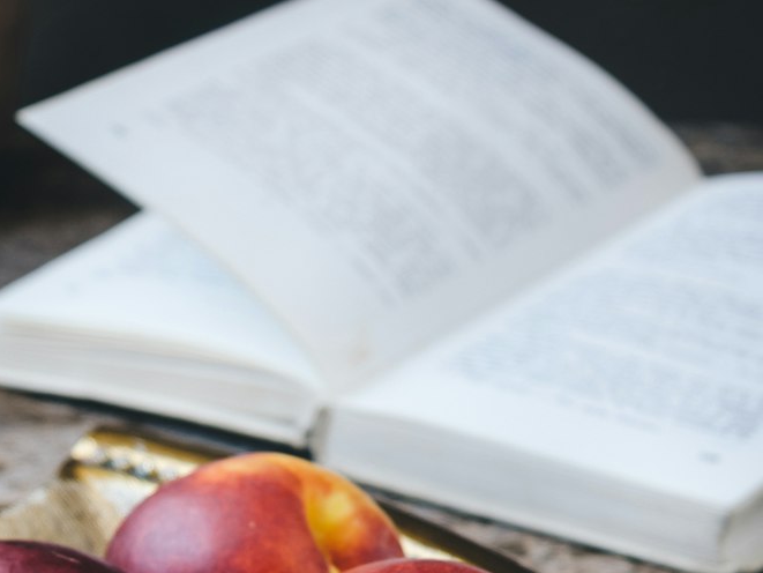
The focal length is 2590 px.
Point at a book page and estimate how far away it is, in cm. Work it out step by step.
Pixel: (376, 158)
Endpoints: (21, 116), (695, 173)
Apparent size = √((695 - 21)² + (173 - 116)²) = 676 px
Actual size ≈ 19.8 cm
Depth = focal length · actual size / apparent size = 2590 · 19.8 / 676 = 75.9 cm
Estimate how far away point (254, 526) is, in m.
0.505
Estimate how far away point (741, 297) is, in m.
0.711
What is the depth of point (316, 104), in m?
0.769
